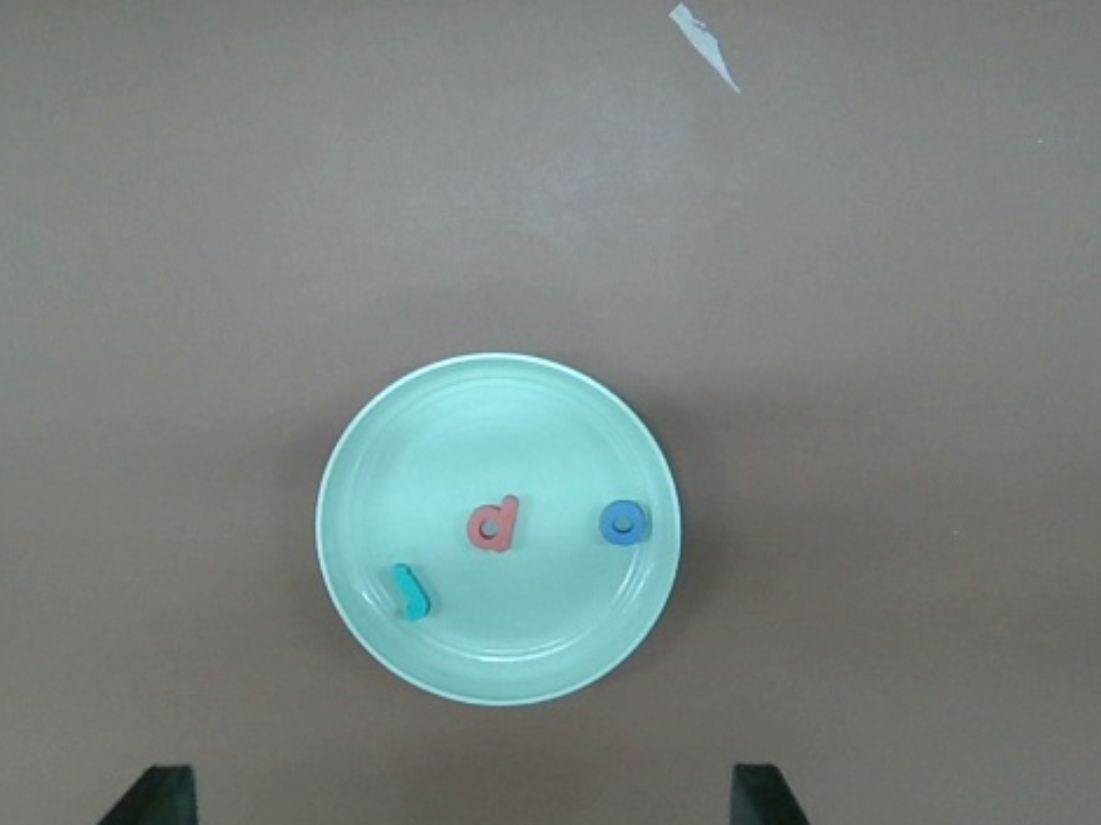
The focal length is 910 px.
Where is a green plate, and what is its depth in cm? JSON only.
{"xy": [513, 618], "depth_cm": 51.5}
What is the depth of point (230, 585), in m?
0.526
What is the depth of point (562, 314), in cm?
49.5
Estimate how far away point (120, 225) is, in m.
0.497
